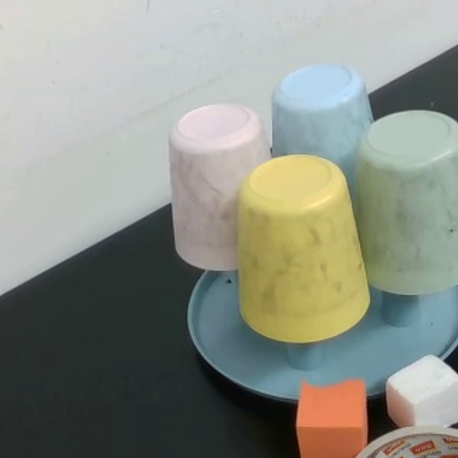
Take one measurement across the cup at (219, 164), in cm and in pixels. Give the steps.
True size ≈ 10.5 cm
Edges: (219, 104), (219, 270)
Size in pixels = 270 − 104 = 166 px
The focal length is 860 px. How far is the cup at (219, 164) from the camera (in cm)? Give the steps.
Depth = focal length × true size / size in pixels = 860 × 10.5 / 166 = 54.4 cm
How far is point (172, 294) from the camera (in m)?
0.637
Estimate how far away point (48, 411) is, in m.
0.560
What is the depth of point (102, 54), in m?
0.632
